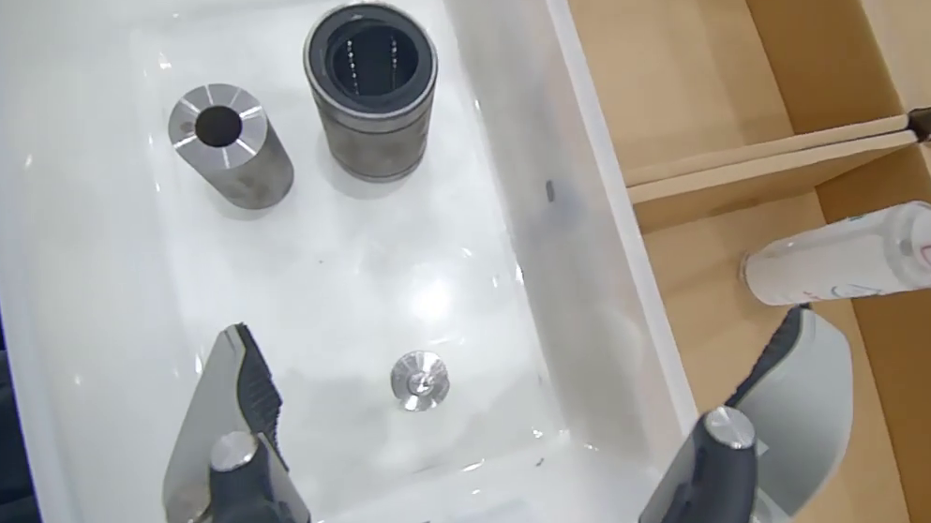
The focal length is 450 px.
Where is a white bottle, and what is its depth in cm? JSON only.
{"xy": [893, 255], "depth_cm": 18.8}
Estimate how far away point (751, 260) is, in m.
0.271
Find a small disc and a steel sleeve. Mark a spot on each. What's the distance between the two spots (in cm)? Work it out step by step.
Small disc: pixel (419, 381), depth ~ 23.5 cm
Steel sleeve: pixel (232, 147), depth ~ 18.1 cm
Offset in the image plane ~ 12.5 cm
Depth offset = 23.5 - 18.1 = 5.4 cm
Distance = sqrt(offset in the image plane**2 + depth offset**2) = sqrt(12.5**2 + 5.4**2) = 13.6 cm
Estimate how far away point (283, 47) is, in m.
0.240
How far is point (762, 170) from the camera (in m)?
0.212
